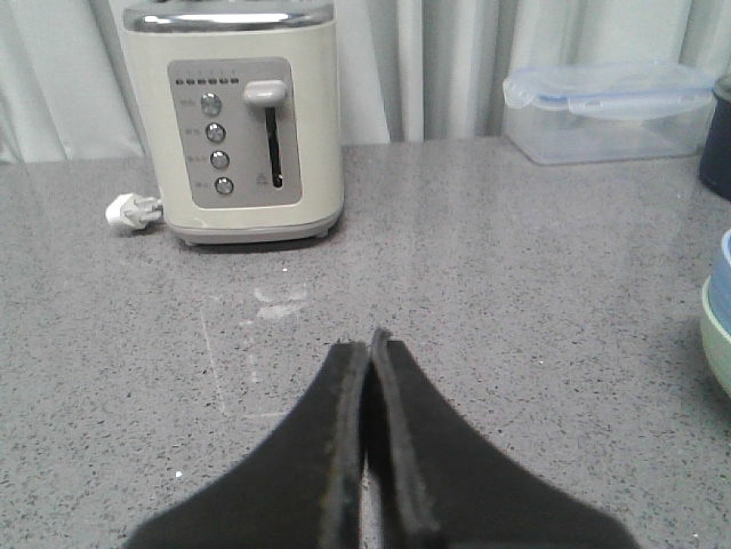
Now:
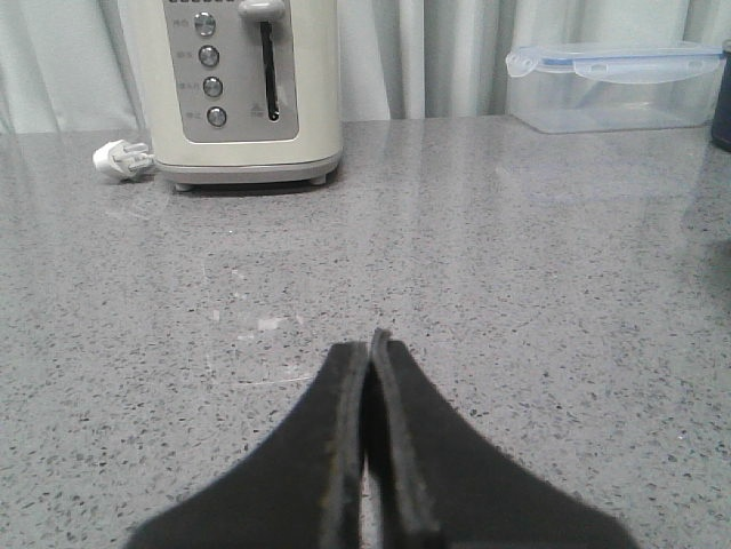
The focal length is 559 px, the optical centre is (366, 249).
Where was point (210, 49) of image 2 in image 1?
[217, 127]
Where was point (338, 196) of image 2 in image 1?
[340, 252]
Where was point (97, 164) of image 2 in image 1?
[110, 220]
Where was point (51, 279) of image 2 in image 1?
[79, 364]
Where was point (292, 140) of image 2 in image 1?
[296, 204]
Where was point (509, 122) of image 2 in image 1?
[506, 148]
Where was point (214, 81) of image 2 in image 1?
[220, 155]
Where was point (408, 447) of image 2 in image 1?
on the gripper
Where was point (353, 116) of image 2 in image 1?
[352, 138]
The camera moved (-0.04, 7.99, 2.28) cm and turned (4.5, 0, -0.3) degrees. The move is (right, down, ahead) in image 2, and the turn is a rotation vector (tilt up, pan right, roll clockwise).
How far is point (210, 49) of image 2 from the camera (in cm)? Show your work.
In image 1: (217, 127)
Lens distortion: small
With the camera's turn undone = (217, 127) rotated by (-4.5, 0, 0.3) degrees = (220, 172)
Parallax in y = 172 - 49 = 123 px
Pixels from centre = 172 - 249 = -77 px
Depth = (focal length · move down - pixels from centre · move ahead) / parallax = (559 · 7.99 - (-77) · 2.28) / 123 = (4466.41 - (-175.56)) / 123 = 4641.97 / 123 = 37.7 cm
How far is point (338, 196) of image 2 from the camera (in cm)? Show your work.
In image 1: (340, 252)
Lens distortion: small
With the camera's turn undone = (340, 252) rotated by (-4.5, 0, 0.3) degrees = (340, 296)
Parallax in y = 296 - 196 = 100 px
Pixels from centre = 296 - 249 = 47 px
Depth = (focal length · move down - pixels from centre · move ahead) / parallax = (559 · 7.99 - 47 · 2.28) / 100 = (4466.41 - 107.16) / 100 = 4359.25 / 100 = 43.6 cm
